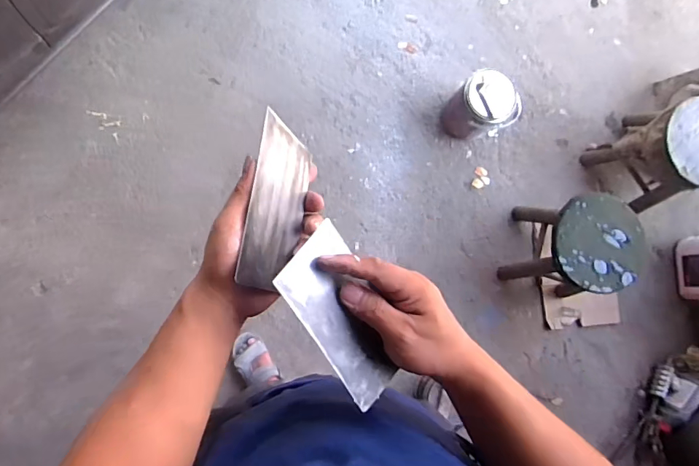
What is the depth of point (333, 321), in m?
0.351
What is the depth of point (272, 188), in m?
0.369
